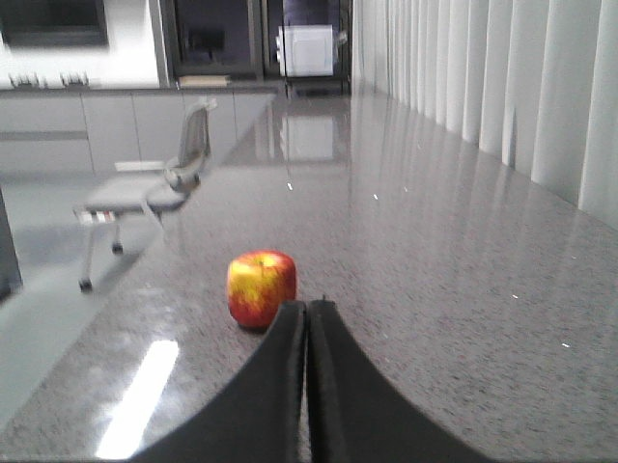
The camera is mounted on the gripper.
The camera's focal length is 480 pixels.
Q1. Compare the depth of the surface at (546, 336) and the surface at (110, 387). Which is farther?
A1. the surface at (546, 336)

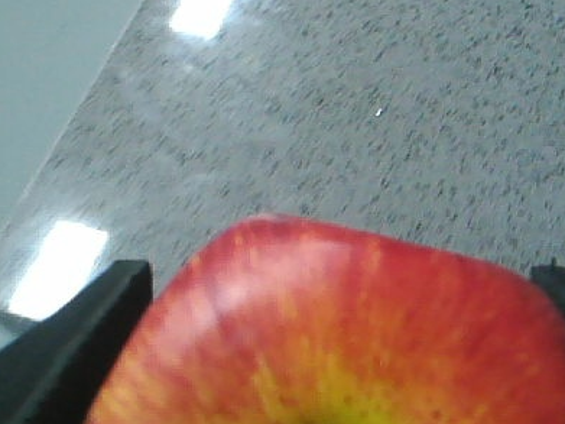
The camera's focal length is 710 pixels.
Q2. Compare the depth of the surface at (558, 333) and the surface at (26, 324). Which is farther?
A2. the surface at (26, 324)

